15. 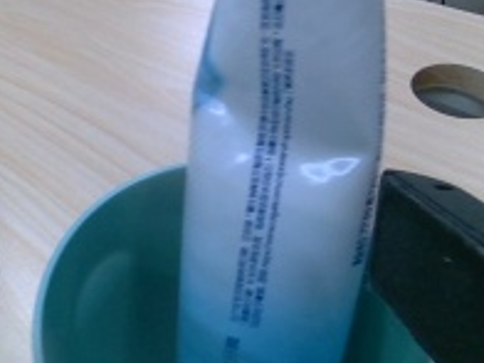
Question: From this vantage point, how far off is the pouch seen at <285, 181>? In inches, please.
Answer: 4.7 inches.

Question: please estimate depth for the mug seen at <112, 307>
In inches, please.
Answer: 6.2 inches.

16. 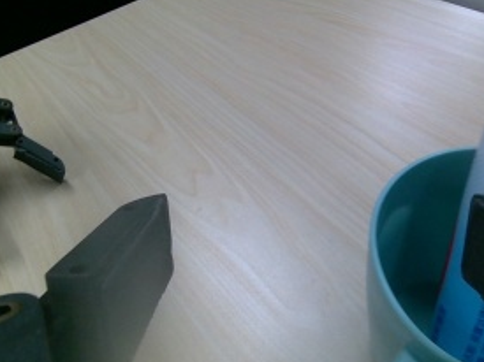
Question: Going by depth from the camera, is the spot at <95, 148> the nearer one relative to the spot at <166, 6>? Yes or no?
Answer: Yes.

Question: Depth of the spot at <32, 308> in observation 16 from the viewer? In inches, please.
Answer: 2.5 inches.

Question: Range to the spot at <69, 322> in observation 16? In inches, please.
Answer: 2.6 inches.

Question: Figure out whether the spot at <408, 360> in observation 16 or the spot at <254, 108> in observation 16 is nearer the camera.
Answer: The spot at <408, 360> in observation 16.

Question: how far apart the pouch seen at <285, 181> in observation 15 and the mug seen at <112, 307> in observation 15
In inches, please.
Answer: 2.8 inches.

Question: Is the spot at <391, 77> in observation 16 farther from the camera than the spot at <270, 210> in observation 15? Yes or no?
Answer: Yes.

